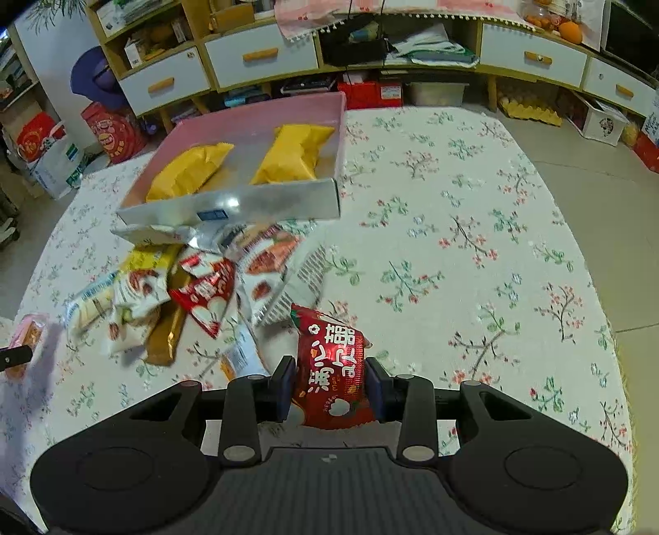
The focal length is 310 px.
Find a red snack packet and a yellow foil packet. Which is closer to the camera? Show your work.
Red snack packet: pixel (330, 394), depth ≈ 12.5 cm
Yellow foil packet: pixel (186, 173), depth ≈ 29.7 cm
Comparison: 12.5 < 29.7
Closer: red snack packet
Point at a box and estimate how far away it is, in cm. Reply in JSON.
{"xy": [227, 196], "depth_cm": 25.5}
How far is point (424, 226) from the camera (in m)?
0.260
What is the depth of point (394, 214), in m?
0.271
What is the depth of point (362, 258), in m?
0.250
